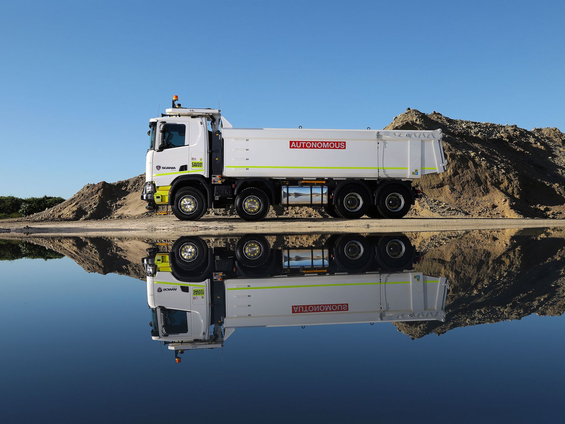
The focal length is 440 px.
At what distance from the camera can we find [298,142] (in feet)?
56.5

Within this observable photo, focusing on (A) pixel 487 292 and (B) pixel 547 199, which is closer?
(A) pixel 487 292

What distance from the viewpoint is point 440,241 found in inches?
443

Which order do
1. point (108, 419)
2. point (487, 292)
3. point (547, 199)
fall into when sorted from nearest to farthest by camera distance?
point (108, 419) < point (487, 292) < point (547, 199)

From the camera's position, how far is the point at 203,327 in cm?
403

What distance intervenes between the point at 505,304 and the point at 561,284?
163 cm

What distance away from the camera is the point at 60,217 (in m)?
30.1

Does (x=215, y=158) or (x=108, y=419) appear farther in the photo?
(x=215, y=158)

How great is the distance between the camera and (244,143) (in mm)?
16947

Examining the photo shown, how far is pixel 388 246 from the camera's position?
979 cm

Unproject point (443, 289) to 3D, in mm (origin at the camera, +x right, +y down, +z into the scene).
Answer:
(1918, 919, 5317)

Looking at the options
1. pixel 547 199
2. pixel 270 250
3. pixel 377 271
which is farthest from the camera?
pixel 547 199

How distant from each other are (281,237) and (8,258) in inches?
272

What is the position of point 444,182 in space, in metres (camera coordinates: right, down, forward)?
(11.01, -2.05, 30.39)

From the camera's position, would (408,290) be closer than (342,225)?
Yes

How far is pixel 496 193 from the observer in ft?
97.5

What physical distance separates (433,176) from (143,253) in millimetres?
25510

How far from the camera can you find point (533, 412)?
2.44m

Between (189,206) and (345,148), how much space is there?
6658mm

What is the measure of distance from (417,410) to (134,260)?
693cm

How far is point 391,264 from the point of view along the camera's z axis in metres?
7.19

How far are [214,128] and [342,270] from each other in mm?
11894

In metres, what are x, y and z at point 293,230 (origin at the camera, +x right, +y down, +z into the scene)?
(0.38, 0.63, 15.22)
